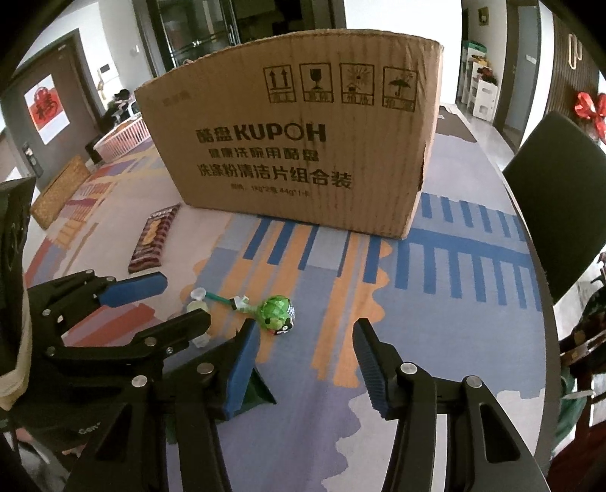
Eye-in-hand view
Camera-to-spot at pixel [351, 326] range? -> ~14.9cm
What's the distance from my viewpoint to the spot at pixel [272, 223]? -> ~21.2cm
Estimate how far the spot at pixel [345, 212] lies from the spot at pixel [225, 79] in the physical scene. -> ~12.9cm
